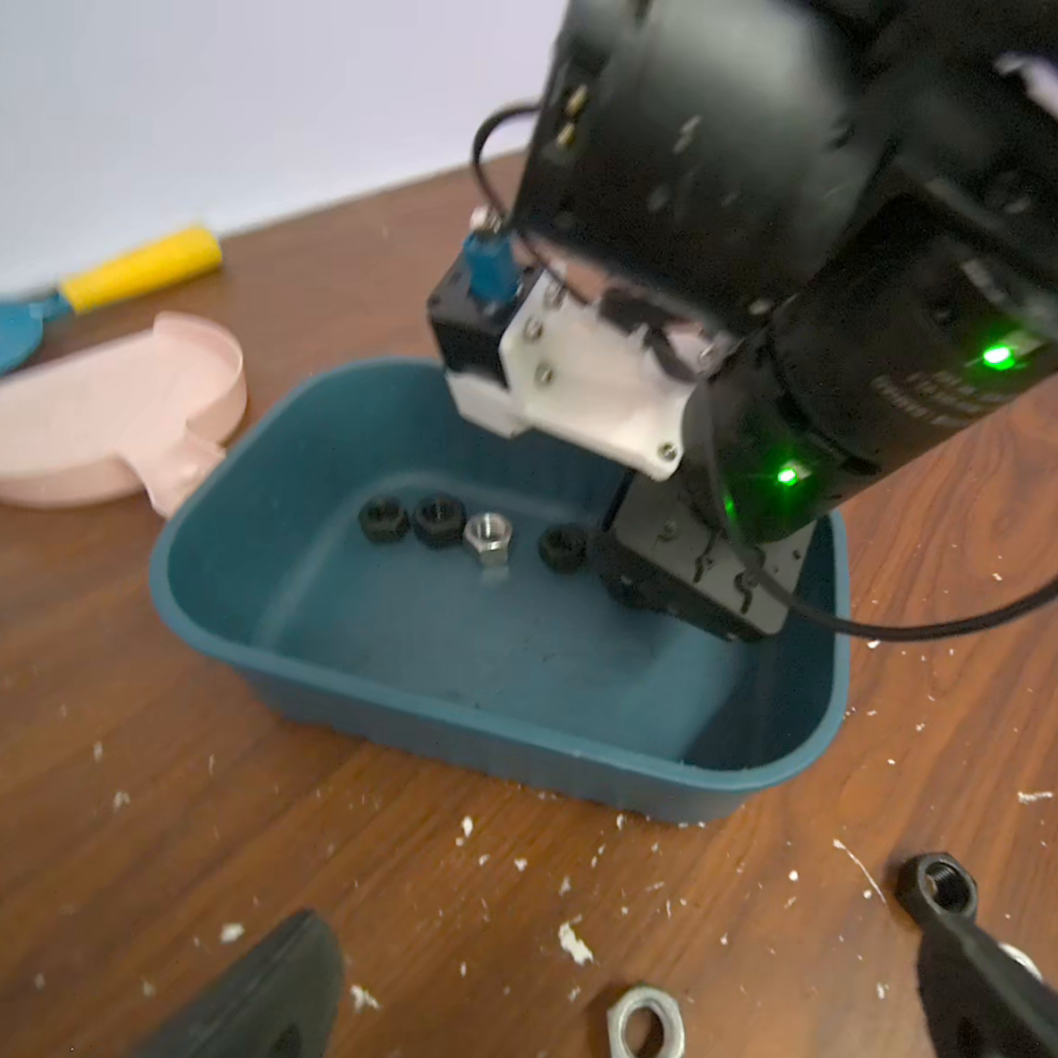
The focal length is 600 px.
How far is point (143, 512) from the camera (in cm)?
29.7
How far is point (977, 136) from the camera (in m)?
0.10
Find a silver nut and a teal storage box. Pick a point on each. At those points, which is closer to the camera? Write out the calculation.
Silver nut: at (489, 527), depth ≈ 30.3 cm
Teal storage box: at (495, 672), depth ≈ 26.6 cm
Compare the depths: 26.6 < 30.3
Closer to the camera: teal storage box
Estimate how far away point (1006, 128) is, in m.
0.10
